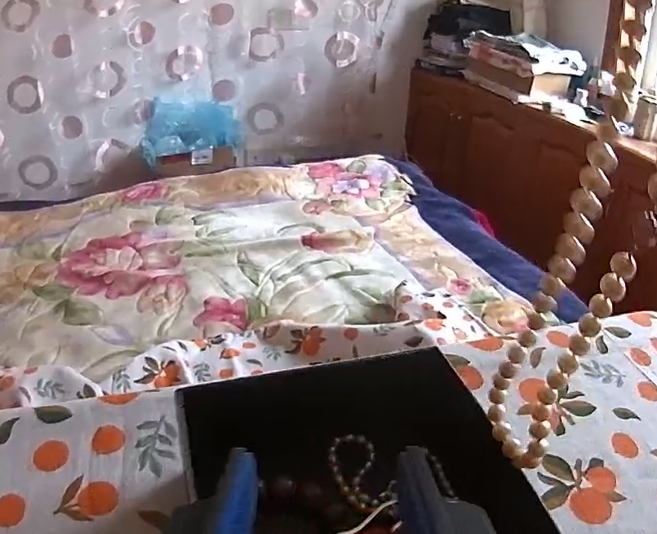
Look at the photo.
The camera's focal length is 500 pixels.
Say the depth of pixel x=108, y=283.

Estimated at 90.4cm.

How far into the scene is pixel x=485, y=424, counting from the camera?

About 20.3cm.

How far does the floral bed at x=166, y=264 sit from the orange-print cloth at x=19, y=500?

approx 80.3cm

